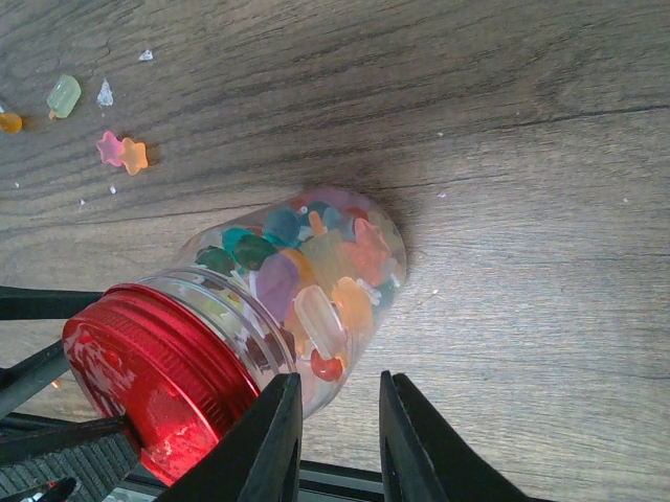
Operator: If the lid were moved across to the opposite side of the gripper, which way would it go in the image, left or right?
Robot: Right.
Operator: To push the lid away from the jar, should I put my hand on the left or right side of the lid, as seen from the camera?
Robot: Right.
